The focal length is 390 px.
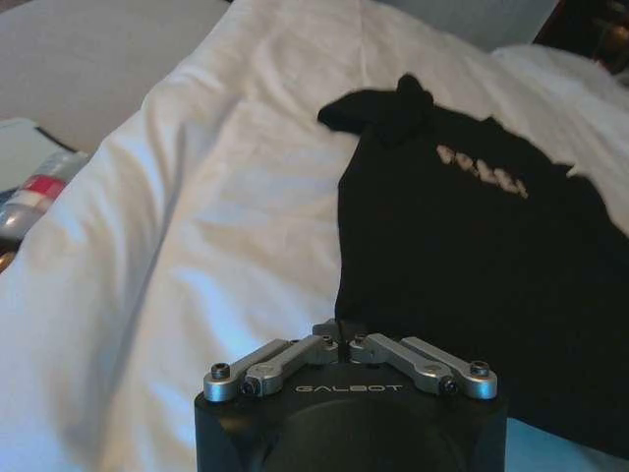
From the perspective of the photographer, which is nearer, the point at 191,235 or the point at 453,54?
the point at 191,235

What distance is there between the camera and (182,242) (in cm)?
35.1

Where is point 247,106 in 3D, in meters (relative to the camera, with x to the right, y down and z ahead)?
(-0.093, -0.182, 0.521)

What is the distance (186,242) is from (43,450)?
0.18 meters

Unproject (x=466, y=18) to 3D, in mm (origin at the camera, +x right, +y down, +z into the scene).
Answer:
(1278, -1902, 3271)

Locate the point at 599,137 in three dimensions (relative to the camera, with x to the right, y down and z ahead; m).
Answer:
(0.780, -0.288, 1.060)

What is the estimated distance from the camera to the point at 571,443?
31.3cm

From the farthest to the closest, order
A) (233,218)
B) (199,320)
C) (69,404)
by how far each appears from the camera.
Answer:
(233,218) → (199,320) → (69,404)

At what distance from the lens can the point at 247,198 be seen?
40.3 cm

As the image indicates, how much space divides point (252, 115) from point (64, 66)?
544mm

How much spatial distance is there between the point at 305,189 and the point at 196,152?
0.13m

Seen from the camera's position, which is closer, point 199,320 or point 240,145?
point 199,320

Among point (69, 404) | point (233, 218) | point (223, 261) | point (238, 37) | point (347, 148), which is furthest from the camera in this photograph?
point (238, 37)

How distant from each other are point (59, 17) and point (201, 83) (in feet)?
2.29

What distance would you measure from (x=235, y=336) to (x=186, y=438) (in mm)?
75

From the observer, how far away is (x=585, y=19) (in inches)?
119.05

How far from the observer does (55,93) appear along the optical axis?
705 mm

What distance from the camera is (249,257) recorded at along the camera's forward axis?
0.35m

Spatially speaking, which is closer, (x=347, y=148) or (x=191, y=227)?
(x=191, y=227)

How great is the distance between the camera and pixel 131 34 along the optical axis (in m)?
0.99

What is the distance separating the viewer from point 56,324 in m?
0.25

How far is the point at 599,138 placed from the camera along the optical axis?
1.05 metres

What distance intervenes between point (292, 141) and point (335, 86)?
229 millimetres
